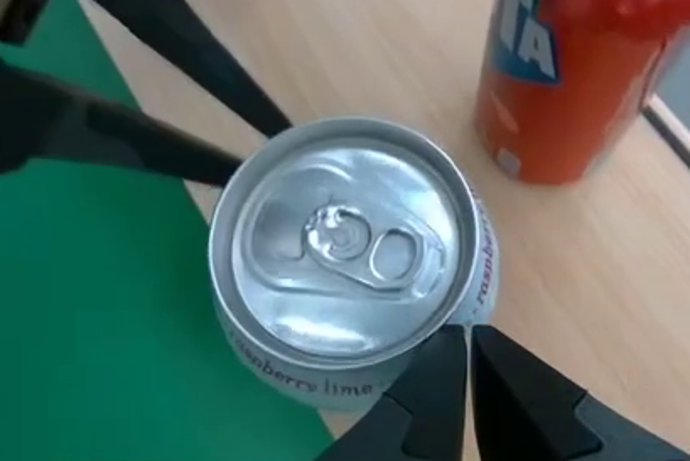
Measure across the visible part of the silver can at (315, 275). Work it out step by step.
Real size ≈ 5.8 cm
Opposite edges: (230, 337), (459, 173)
Size in pixels = sqrt((459 - 230)^2 + (337 - 173)^2) = 282 px
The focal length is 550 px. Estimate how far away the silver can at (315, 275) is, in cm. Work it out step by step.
Depth = focal length * real size / size in pixels = 550 * 5.8 / 282 = 11.3 cm
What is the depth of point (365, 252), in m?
0.113
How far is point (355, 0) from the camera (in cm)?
27.8
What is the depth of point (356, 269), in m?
0.112
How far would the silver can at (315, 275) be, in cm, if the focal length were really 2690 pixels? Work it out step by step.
Depth = focal length * real size / size in pixels = 2690 * 5.8 / 282 = 55.3 cm
